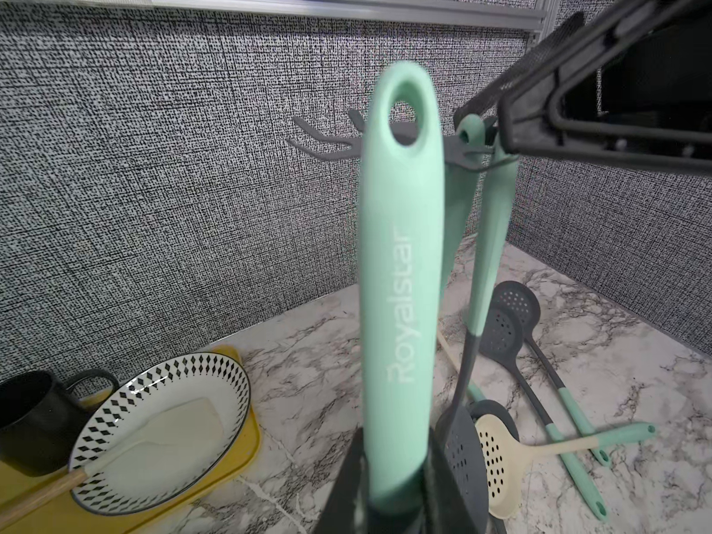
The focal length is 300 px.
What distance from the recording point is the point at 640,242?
571mm

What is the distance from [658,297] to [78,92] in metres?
1.019

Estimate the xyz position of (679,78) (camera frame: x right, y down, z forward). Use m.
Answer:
(0.086, -0.047, 0.071)

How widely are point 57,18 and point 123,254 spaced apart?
0.857 feet

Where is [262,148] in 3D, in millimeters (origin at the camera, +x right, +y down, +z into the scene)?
(-145, -177, 500)

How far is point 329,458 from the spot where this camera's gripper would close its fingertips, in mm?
365

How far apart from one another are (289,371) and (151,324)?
0.793ft

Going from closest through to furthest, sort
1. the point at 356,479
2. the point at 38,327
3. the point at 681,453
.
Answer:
the point at 356,479 < the point at 681,453 < the point at 38,327

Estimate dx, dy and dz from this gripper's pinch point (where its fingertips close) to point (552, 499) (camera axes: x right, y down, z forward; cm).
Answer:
(23.5, 22.1, 24.8)

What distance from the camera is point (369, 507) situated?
62 millimetres

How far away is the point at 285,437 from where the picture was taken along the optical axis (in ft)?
1.407

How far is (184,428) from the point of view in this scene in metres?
0.435

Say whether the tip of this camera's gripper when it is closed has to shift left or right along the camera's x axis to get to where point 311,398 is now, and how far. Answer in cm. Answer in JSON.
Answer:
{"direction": "left", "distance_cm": 7.7}

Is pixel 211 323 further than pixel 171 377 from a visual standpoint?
Yes

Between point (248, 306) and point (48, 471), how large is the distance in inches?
12.13

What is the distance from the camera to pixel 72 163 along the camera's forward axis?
41.9 centimetres

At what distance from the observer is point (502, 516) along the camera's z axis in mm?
333

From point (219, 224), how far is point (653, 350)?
0.803 m

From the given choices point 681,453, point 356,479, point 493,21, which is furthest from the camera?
point 493,21

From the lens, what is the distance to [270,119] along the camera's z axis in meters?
0.487

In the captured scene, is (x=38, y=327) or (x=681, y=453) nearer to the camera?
(x=681, y=453)

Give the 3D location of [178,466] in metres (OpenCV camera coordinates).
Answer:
(-0.220, 0.235, 0.399)

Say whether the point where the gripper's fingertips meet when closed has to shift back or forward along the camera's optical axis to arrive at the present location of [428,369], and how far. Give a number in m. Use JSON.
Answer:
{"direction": "back", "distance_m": 0.028}

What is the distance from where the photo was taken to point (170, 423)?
44.0 centimetres

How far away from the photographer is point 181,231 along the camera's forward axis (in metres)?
0.502

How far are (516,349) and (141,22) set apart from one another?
67.4cm
